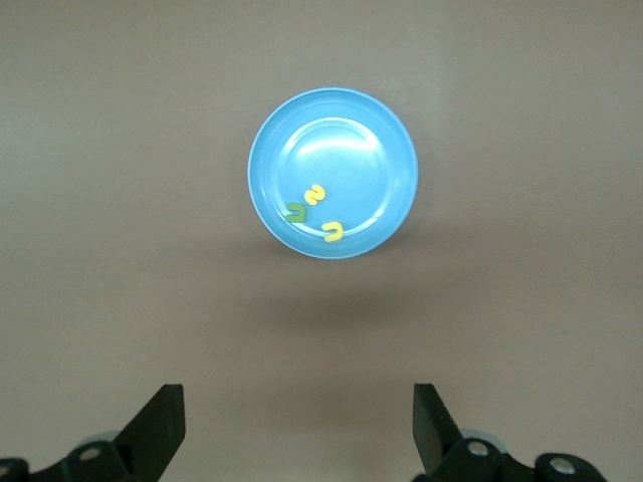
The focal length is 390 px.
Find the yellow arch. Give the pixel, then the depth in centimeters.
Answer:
(335, 235), 47.9 centimeters

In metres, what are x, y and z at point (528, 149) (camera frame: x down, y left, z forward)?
(-0.114, -0.242, 0.458)

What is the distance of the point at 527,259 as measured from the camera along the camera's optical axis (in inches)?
19.10

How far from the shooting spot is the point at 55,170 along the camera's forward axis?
19.19 inches

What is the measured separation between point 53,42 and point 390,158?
0.42m

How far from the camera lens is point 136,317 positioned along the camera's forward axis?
20.63 inches

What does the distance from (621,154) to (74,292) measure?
71.1 centimetres

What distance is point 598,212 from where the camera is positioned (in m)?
0.47

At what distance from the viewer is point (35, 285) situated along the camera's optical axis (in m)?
0.52

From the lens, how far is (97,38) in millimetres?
453

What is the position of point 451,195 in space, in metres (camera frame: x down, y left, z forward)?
(-0.061, -0.155, 0.474)

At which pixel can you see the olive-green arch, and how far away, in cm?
(297, 213), 48.0 cm

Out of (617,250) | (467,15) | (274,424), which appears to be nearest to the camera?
(467,15)

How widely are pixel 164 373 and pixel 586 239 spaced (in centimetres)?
58.0

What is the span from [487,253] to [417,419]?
1.260 feet

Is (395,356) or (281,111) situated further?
(395,356)

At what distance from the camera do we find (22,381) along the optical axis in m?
0.55

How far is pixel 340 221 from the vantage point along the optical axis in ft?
1.57

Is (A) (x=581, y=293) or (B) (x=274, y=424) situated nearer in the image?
(A) (x=581, y=293)
